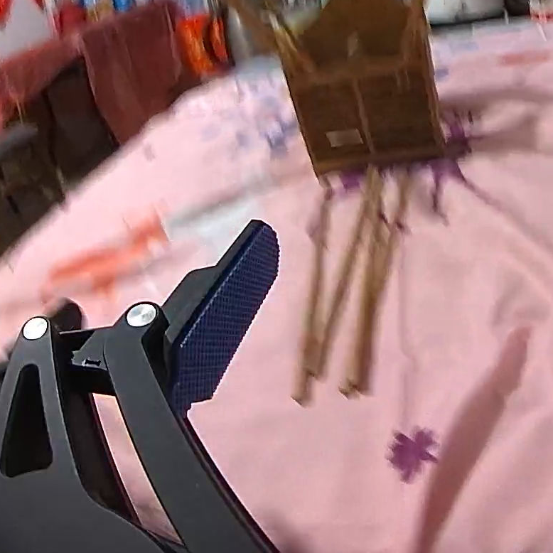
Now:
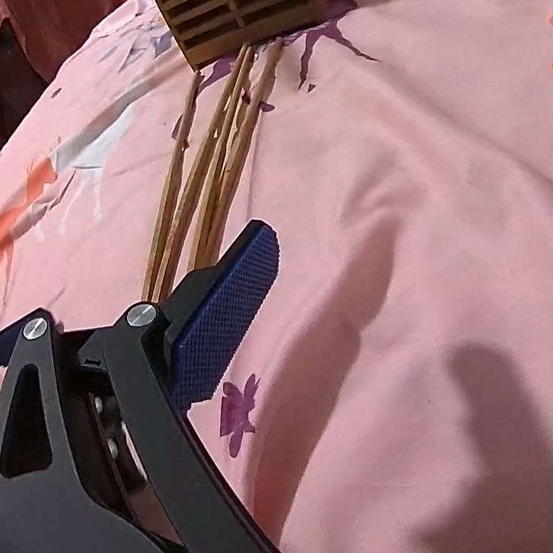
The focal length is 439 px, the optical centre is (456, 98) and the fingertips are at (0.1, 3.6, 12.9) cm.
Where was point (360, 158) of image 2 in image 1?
[496, 281]
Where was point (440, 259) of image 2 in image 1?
out of view
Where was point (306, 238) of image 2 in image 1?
[457, 334]
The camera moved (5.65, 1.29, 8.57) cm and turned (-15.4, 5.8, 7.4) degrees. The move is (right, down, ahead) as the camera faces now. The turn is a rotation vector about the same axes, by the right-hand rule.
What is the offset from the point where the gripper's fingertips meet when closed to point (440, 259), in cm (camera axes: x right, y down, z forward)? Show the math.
Same point in image 1: out of view, so can't triangulate
Estimated depth ≈ 16.0 cm
Right of the camera ≈ -0.6 cm
Down from the camera ≈ 6.1 cm
Offset = (right, down, depth) − fingertips = (-0.6, 6.1, 16.0) − (0.1, 3.6, 12.9) = (-0.7, 2.5, 3.1) cm
Between the fingers? no
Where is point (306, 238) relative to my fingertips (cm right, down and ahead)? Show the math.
Same point in image 1: (457, 334)
Lens distortion: too large to triangulate
Estimated depth ≈ 18.1 cm
Right of the camera ≈ -6.7 cm
Down from the camera ≈ 6.3 cm
Offset = (right, down, depth) − fingertips = (-6.7, 6.3, 18.1) − (0.1, 3.6, 12.9) = (-6.8, 2.7, 5.2) cm
Between the fingers? no
